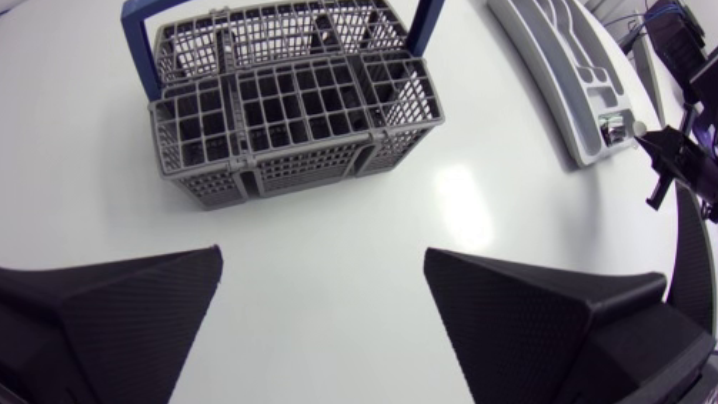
1. what's the gap in depth from the spot at (484, 349) to the spot at (284, 130)
Reply in plain English.
I'd say 0.148 meters.
2. camera to the spot at (600, 176) distance pls
Reply in plain English.
Estimated at 0.443 meters.
3. Say the depth of the spot at (177, 203). Reply in plain English.
That's 0.294 meters.
4. For this image, determine the depth of the spot at (77, 132). Reply in plain English.
About 0.278 meters from the camera.
5. The spot at (104, 199) is how far from the camera? Reply in plain English.
Estimated at 0.274 meters.
